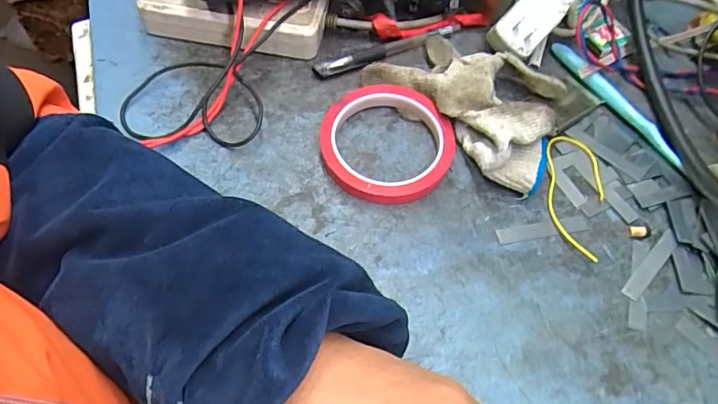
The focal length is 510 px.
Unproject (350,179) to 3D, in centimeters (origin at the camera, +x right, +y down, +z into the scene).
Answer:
(-0.6, -1.6, 36.2)

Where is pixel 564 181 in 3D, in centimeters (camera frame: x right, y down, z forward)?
(15.3, -1.5, 38.2)

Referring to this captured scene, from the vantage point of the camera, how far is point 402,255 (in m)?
0.35

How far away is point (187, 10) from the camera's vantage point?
414 millimetres

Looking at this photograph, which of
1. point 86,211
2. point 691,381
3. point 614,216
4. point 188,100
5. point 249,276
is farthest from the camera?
point 188,100

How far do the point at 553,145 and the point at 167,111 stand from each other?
0.992 feet

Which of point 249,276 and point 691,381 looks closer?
point 249,276

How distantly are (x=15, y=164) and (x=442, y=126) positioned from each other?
27.2 centimetres

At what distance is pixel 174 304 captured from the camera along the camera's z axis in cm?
21.0

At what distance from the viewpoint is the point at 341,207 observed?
36.4 centimetres

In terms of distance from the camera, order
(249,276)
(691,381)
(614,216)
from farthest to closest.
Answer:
(614,216) > (691,381) > (249,276)

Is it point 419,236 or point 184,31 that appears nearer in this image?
point 419,236

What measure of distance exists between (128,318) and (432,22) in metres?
0.36

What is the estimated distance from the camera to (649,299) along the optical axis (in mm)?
337

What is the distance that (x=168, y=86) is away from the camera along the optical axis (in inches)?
16.25

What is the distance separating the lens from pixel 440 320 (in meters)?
0.32

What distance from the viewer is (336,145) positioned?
15.35 inches

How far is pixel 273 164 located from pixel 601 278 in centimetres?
24.3

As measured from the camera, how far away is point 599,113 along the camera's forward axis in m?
0.42

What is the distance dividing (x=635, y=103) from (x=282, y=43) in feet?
0.99

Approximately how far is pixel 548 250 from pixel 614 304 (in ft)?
0.17

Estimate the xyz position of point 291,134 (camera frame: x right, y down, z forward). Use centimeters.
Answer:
(-5.2, -5.2, 39.5)
